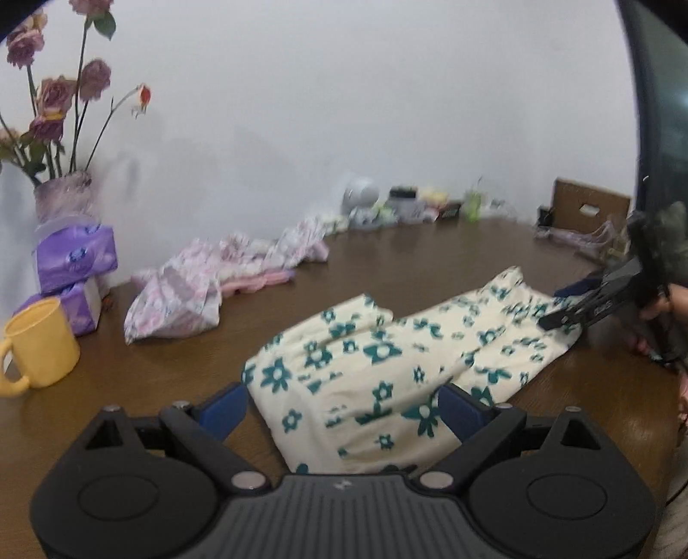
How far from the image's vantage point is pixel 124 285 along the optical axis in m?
0.532

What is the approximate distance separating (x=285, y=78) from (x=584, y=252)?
863mm

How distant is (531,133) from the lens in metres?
1.262

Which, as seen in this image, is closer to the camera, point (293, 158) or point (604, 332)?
point (604, 332)

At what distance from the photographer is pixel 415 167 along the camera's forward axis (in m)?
0.924

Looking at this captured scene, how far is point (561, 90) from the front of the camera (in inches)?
43.66

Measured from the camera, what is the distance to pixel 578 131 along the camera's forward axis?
1.199 metres

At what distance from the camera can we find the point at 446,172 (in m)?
1.008

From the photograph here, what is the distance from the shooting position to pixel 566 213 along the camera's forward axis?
3.694 feet

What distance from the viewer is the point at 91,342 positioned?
33.7 centimetres

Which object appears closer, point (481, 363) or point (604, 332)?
point (481, 363)

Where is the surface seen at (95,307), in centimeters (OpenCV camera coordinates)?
(-38.1, -0.6, 38.3)

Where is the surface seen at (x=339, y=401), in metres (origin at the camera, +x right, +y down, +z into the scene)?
(-0.003, 0.056, 0.191)

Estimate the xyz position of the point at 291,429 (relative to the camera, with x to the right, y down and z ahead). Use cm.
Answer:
(-3.2, 7.3, 18.6)

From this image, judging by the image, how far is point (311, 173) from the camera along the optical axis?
74.5 cm

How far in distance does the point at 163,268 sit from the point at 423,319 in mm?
282

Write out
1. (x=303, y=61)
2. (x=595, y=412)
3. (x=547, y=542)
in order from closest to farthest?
(x=547, y=542) → (x=595, y=412) → (x=303, y=61)

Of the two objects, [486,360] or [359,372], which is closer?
[359,372]

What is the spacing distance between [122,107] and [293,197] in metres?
0.468

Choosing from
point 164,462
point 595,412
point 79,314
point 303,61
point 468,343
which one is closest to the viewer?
point 164,462

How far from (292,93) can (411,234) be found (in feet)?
1.508

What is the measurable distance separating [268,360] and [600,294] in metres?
0.338

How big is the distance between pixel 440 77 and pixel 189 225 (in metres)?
0.928
